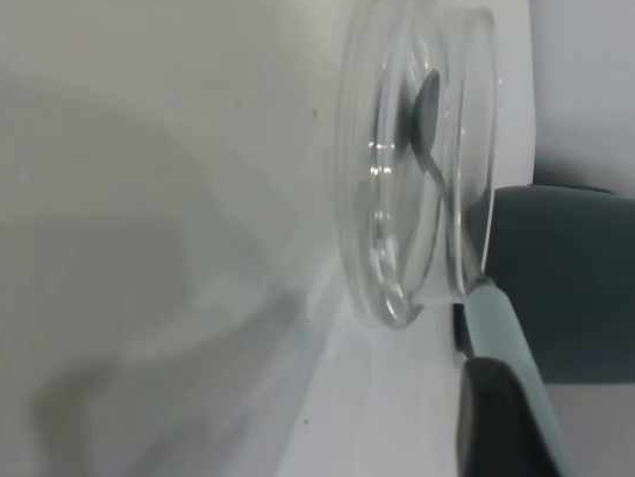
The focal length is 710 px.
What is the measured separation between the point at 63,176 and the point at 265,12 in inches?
2.21

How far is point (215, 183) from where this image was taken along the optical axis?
0.372ft

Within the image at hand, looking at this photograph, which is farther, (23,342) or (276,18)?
(276,18)

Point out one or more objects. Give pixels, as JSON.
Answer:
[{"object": "spoon handle", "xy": [507, 343]}]

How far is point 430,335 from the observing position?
0.28 metres

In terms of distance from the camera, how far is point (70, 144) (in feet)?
0.27

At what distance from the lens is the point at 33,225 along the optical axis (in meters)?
0.08

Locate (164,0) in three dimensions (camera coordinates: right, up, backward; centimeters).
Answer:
(-2.0, 3.2, -9.7)

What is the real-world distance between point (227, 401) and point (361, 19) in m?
0.09

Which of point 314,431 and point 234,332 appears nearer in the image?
point 234,332

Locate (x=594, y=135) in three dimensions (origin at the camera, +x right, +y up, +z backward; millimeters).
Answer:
(372, 138, -954)

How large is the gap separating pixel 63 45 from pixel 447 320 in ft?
0.82

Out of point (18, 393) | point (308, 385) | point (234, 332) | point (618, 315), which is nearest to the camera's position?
point (18, 393)

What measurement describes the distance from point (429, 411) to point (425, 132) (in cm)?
13.8

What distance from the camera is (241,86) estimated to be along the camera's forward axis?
0.388 ft

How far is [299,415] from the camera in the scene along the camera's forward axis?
15.3 cm

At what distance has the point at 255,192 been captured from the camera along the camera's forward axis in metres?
0.12

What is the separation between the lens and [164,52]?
9.8 centimetres
